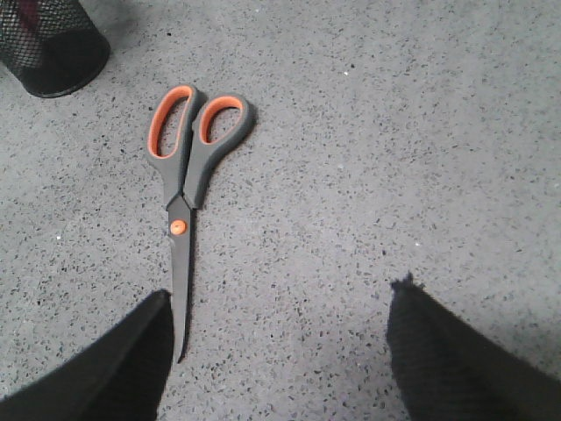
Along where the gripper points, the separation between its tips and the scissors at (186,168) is 7.3 inches.
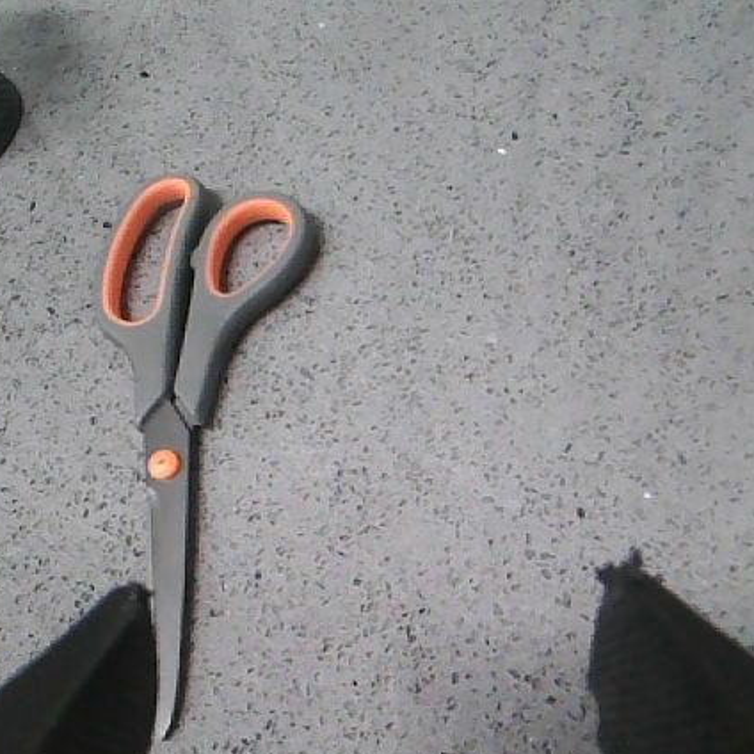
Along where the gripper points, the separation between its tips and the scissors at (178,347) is 7.4 inches.
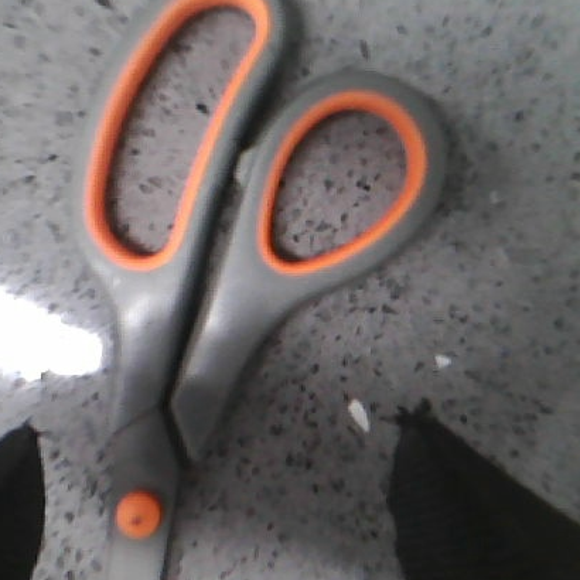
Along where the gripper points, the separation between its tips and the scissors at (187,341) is 1.6 inches.
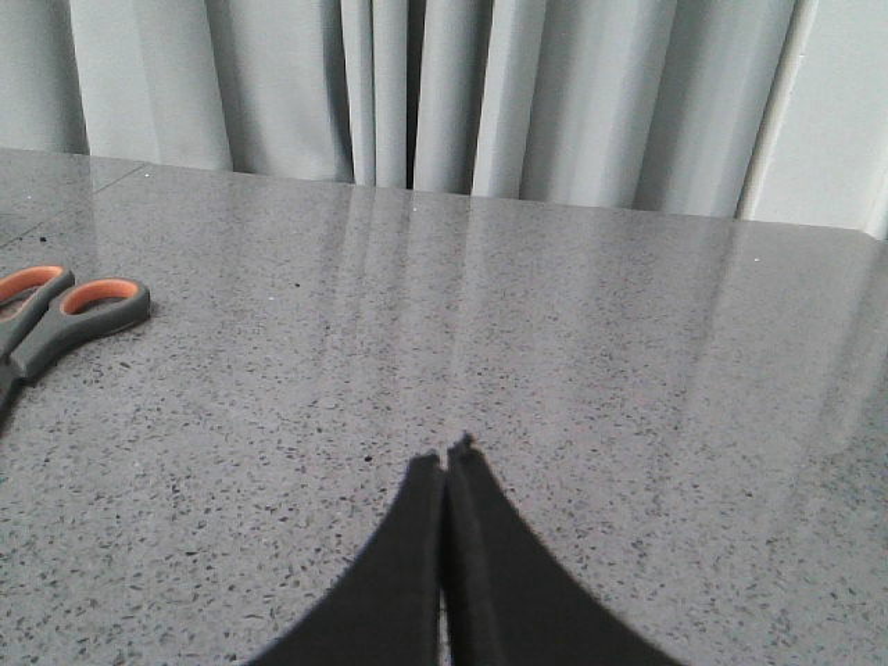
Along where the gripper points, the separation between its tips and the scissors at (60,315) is 8.0 inches.
